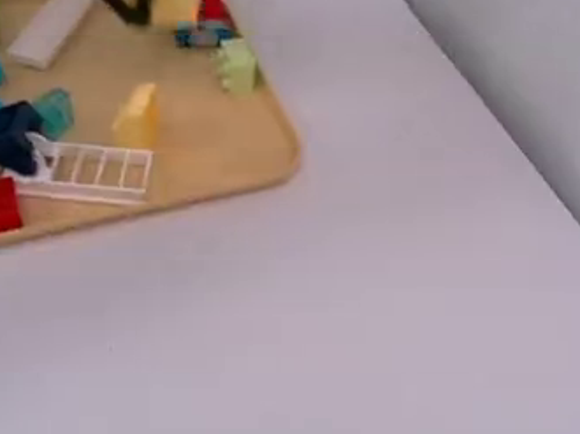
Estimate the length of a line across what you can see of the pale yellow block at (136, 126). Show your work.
Physical size ≈ 4.4 cm
Edge pixels: (136, 88), (136, 148)
Size in pixels = 148 - 88 = 60 px
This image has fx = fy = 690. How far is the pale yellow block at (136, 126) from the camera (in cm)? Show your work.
Depth = focal length × physical size / size in pixels = 690 × 4.4 / 60 = 50.6 cm
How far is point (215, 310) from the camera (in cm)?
43.5
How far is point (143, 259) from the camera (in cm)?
45.4
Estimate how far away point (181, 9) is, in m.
0.58
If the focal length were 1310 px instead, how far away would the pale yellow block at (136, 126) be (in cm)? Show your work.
Depth = focal length × physical size / size in pixels = 1310 × 4.4 / 60 = 96.1 cm
